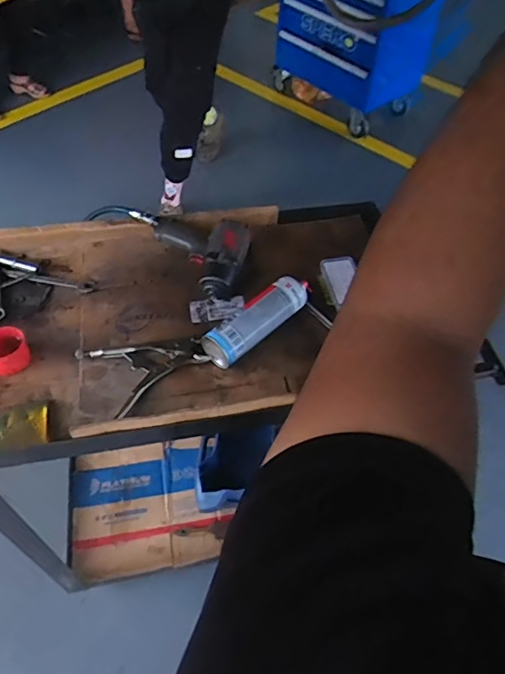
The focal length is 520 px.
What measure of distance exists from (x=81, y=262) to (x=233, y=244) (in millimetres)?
306

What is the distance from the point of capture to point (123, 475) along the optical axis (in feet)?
5.110

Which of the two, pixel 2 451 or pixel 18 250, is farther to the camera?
pixel 18 250

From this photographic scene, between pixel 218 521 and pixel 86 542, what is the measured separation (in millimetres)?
360

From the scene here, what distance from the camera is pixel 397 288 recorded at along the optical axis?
0.281m

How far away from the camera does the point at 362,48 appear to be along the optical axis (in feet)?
8.314

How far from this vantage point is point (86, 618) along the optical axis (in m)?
1.454

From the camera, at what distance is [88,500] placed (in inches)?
58.90

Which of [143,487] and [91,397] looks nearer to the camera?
[91,397]

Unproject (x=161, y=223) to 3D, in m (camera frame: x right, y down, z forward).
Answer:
(-0.177, -0.222, 1.002)

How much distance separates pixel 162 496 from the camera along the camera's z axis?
1.523 m

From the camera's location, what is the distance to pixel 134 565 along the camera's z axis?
135.1cm

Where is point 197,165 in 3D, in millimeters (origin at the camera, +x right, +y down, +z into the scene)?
(-286, -898, 2683)

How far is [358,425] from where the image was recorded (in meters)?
0.238

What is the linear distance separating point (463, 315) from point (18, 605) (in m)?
1.550

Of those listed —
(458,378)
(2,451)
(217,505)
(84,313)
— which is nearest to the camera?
(458,378)

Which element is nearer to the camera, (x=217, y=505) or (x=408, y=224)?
(x=408, y=224)

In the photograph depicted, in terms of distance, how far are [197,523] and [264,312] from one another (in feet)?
2.835

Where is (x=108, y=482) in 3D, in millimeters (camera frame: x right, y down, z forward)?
(-421, 426, 1534)

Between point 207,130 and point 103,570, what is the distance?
2032 millimetres

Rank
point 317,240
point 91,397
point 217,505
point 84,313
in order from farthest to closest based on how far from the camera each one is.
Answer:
point 217,505 → point 317,240 → point 84,313 → point 91,397

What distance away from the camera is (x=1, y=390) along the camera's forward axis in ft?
2.723

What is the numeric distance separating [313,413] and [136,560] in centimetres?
127.6
